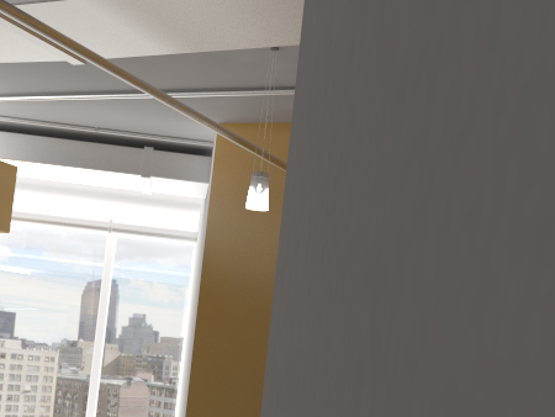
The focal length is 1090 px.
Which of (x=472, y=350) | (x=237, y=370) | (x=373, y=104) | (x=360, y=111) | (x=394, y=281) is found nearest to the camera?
(x=472, y=350)

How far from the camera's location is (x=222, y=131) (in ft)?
26.3

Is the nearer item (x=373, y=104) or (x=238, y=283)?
(x=373, y=104)

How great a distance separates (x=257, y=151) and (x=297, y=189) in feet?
20.6

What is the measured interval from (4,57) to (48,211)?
1075 cm

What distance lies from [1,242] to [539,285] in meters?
18.4

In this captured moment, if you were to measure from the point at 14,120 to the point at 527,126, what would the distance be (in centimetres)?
1119

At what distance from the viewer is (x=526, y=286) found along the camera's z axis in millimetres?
714

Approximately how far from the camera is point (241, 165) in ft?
35.0

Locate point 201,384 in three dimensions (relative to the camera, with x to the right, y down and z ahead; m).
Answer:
(-0.73, 1.68, 10.38)

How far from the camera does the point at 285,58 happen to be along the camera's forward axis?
8579 millimetres

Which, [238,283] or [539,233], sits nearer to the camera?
[539,233]

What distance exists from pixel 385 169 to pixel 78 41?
601 centimetres

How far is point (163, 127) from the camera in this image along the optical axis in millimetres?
11285

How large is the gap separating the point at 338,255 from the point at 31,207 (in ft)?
55.2

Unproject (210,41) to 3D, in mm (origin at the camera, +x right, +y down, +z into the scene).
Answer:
(-415, -1021, 6834)

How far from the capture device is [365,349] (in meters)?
1.26

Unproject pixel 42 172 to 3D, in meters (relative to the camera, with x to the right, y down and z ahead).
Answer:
(-2.63, -0.40, 12.28)

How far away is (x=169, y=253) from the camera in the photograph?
736 inches

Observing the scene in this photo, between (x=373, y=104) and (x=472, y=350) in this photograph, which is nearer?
(x=472, y=350)

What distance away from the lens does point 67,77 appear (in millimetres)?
9750

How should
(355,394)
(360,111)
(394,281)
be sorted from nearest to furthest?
(394,281) < (355,394) < (360,111)

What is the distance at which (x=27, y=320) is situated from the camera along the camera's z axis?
1827cm
